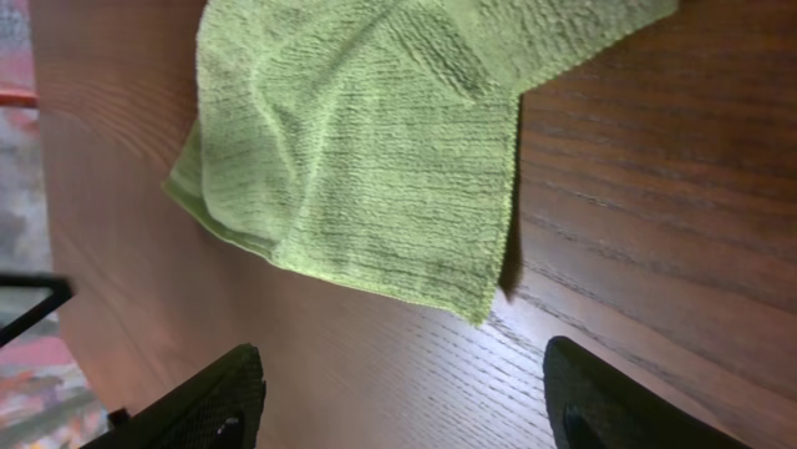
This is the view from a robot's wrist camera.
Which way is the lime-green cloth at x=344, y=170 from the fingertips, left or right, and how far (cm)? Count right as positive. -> -2.9
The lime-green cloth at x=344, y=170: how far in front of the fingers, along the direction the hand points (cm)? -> 14.7
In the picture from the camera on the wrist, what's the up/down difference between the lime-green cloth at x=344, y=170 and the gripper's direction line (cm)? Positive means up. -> 0.4
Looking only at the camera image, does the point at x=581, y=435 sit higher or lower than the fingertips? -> lower
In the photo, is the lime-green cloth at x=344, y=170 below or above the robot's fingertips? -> above
